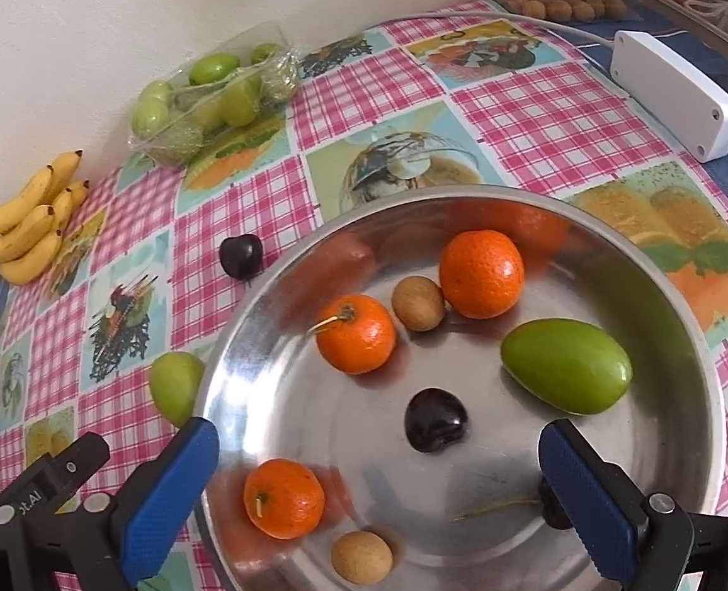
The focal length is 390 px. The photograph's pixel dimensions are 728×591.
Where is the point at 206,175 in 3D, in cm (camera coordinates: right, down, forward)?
(-14.1, -10.7, 31.5)

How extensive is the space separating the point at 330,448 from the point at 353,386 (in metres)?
0.033

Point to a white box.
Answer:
(677, 93)

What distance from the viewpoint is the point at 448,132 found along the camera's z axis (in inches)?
9.76

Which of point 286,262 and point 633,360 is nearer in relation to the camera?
point 633,360

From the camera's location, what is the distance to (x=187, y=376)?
185 millimetres

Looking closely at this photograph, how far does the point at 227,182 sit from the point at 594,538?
0.324 m

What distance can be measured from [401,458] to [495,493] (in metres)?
0.046

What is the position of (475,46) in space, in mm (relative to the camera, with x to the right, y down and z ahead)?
(101, -232, 295)

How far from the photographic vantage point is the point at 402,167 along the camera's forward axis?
0.245 meters

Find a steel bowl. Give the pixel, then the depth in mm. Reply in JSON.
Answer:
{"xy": [677, 304], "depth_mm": 120}

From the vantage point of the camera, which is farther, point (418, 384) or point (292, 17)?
point (292, 17)

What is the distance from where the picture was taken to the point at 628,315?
5.66 inches

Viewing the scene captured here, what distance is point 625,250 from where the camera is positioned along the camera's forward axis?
13.9 cm

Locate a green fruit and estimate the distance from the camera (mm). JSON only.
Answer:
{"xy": [567, 367], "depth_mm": 130}

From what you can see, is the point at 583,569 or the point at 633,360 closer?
the point at 583,569

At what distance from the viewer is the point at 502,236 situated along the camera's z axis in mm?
161

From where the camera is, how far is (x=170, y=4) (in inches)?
11.83

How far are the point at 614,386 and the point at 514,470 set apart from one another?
5.7cm

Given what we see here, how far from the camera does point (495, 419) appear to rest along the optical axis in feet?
0.520
